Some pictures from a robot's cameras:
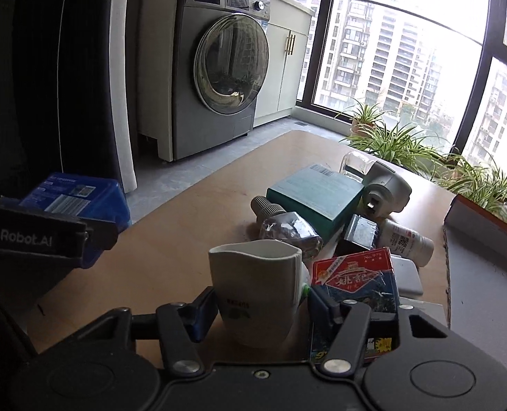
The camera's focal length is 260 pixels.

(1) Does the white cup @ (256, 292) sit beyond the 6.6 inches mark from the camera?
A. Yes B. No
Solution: B
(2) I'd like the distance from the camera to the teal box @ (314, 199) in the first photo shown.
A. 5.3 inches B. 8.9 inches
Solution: B
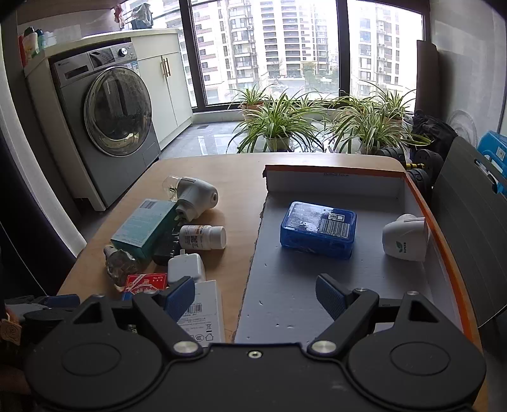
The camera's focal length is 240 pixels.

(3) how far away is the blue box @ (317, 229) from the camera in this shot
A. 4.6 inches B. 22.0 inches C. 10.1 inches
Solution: C
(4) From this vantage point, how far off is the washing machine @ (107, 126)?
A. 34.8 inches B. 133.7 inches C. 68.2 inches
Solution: A
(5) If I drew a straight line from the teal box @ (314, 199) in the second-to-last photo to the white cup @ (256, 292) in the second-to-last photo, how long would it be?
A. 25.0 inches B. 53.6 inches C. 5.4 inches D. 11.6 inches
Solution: C
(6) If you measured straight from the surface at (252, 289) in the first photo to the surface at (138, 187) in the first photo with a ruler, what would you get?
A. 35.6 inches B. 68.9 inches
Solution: A
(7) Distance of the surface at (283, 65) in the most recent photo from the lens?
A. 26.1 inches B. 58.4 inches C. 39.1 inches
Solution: B
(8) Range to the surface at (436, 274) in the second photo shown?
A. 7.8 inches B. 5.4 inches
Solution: A
